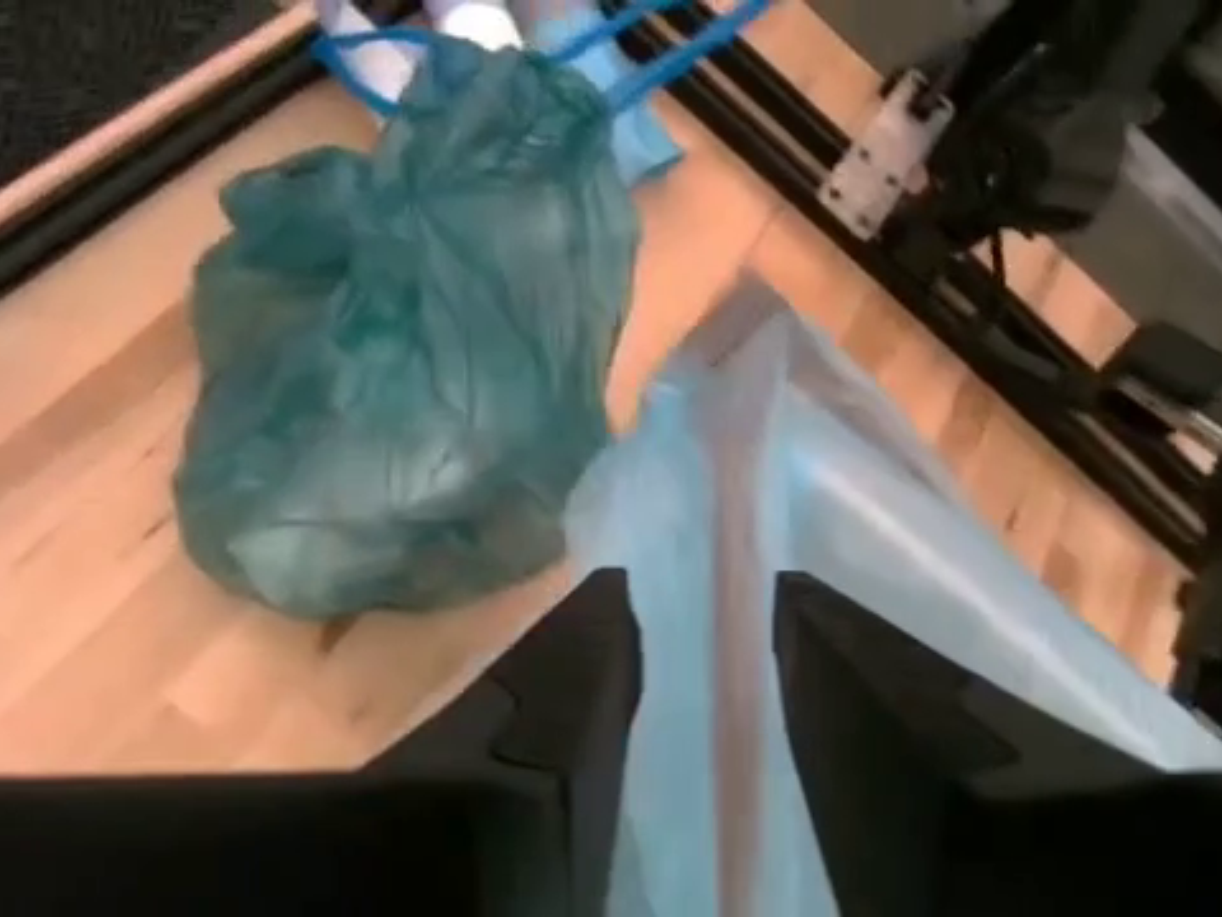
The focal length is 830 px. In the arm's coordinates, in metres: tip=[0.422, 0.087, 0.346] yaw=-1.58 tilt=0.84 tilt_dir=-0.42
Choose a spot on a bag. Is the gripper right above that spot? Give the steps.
Bag: pixel (408, 304)
Where the gripper would land: (371, 761)
Error right in the picture ≈ -0.025 m, ignoring height (the point only appears right of the landing spot because of the viewpoint)
Error up in the picture ≈ 0.152 m
Picture right, in the arm's axes = (cos(yaw), sin(yaw)) = (cos(-1.58), sin(-1.58)) = (-0.009, -1.000)
Picture up, in the arm's axes = (-sin(yaw), cos(yaw)) = (1.000, -0.009)
Move = error right * picture right + error up * picture up = -0.025 * (-0.009, -1.000) + 0.152 * (1.000, -0.009) = (0.152, 0.024) m
Target = tip + move = (0.422, 0.087) + (0.152, 0.024) = (0.574, 0.111) m
Distance to move = sqrt(0.152^2 + 0.024^2) = 0.154 m
Lined up (within 0.02 m)? 0.154 >= 0.02, so no
